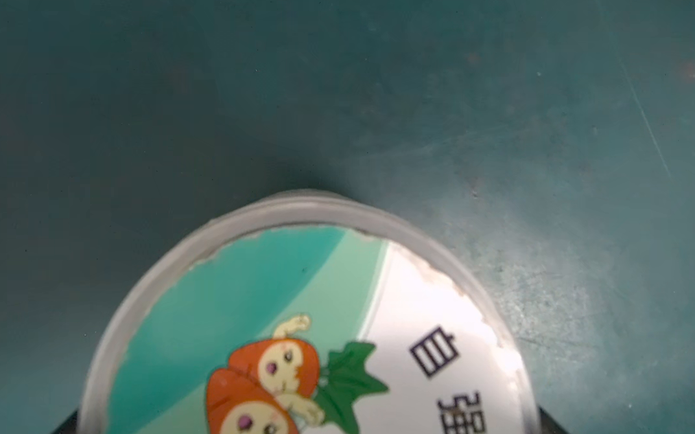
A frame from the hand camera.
The seed jar located at (301, 390) is how far from the camera in centimeters? Return JSON.
Answer: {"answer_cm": 7.6}
How far is the spot at (96, 252) from where the picture was taken in centimeters? Return JSON.
Answer: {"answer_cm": 17.2}
how far away is the spot at (568, 359) from the camera in this shot
In centimeters, please. Return JSON.
Answer: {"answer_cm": 20.0}
What's the range from the camera to the spot at (538, 239) in centimeters? Return JSON.
Answer: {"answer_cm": 19.4}
